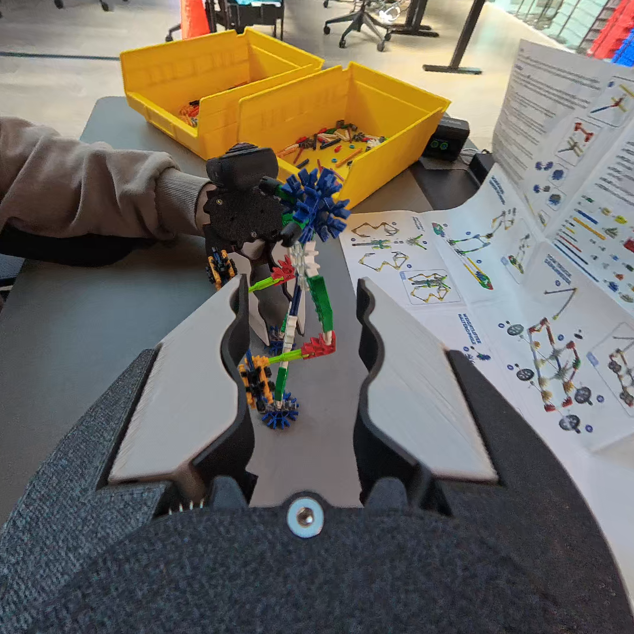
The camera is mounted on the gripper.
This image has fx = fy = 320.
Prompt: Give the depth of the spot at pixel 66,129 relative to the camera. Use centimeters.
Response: 173.1 cm, roughly.

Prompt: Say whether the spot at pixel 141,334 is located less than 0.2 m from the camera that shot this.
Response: Nope

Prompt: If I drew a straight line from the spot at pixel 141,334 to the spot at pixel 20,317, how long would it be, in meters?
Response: Around 0.132 m, point to point.

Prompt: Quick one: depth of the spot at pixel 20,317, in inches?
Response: 13.0 in or so.

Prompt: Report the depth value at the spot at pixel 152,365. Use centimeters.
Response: I'd estimate 8.6 cm.

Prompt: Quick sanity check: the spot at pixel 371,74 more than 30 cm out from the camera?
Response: Yep

